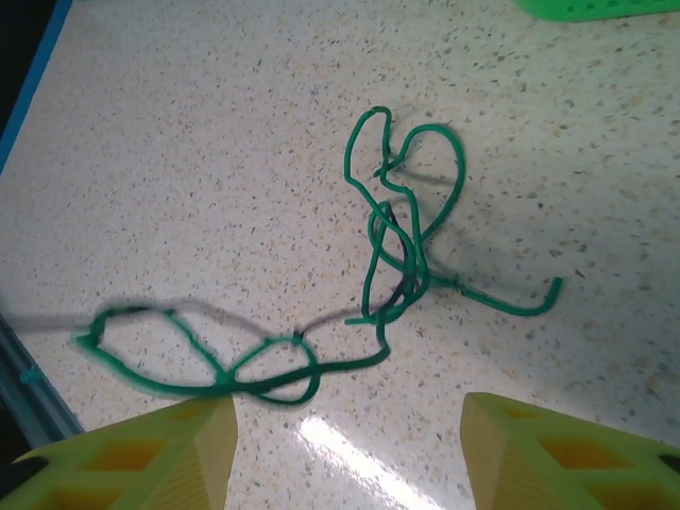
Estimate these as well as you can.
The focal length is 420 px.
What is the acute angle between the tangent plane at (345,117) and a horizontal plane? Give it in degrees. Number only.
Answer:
0
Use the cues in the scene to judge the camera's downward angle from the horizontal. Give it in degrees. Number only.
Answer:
55
